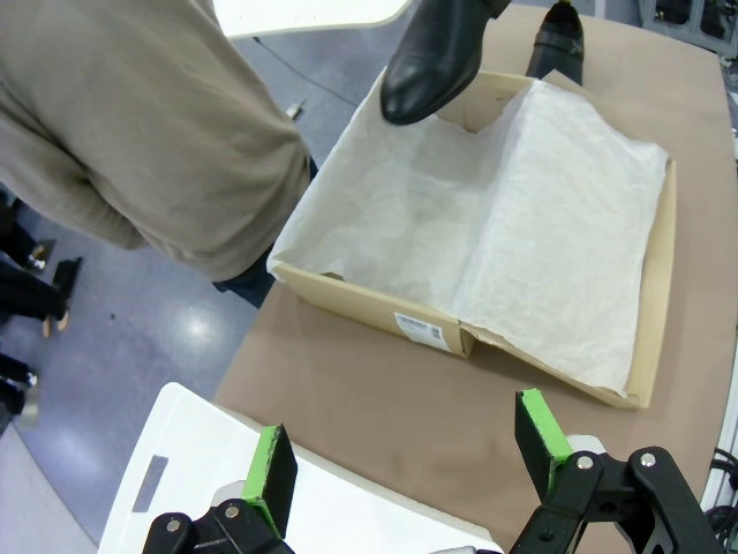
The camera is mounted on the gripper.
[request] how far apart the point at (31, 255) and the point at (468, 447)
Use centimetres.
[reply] The point at (31, 255) and the point at (468, 447) sit about 315.5 cm from each other.
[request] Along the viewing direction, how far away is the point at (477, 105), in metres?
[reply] From the lens, the point at (477, 105) is about 0.535 m away.
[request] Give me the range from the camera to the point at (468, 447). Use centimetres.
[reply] From the viewpoint of this photo, the point at (468, 447) is 41.5 cm away.
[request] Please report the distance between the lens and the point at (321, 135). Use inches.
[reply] The distance between the lens and the point at (321, 135) is 76.0 in.
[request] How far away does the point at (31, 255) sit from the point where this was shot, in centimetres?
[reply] The distance between the lens and the point at (31, 255) is 229.0 cm.
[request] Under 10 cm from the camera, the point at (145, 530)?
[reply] no
